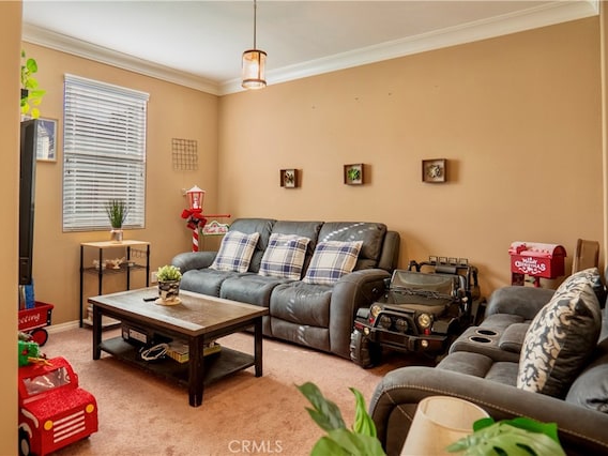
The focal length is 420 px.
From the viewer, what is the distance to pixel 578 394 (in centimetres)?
123

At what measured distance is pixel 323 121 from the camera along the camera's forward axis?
14.5 ft

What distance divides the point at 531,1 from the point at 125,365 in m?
4.03

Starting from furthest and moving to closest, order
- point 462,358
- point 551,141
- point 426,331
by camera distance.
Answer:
point 551,141 → point 426,331 → point 462,358

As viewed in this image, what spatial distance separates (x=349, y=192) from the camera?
4.28m

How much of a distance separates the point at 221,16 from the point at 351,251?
2241 millimetres

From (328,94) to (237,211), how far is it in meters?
1.82

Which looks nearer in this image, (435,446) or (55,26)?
(435,446)

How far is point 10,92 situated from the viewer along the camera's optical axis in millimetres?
1488

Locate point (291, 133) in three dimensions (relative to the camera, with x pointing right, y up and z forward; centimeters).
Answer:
(-14, 106, 468)

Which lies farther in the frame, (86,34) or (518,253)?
(86,34)

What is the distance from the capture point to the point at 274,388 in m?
2.71

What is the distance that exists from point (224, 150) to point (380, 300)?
10.0 feet

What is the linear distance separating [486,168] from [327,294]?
1.71 meters

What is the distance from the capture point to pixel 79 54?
3.99m

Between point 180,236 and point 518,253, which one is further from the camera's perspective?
point 180,236

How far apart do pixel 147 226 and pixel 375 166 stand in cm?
259

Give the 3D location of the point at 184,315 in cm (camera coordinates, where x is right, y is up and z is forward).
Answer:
(-77, -56, 268)

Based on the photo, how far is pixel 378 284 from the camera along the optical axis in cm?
336

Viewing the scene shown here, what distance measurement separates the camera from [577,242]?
2993mm

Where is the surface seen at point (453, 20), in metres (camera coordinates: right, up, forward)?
(1.23, 1.70, 3.43)

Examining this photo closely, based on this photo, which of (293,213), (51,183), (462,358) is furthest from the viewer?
(293,213)

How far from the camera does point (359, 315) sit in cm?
302
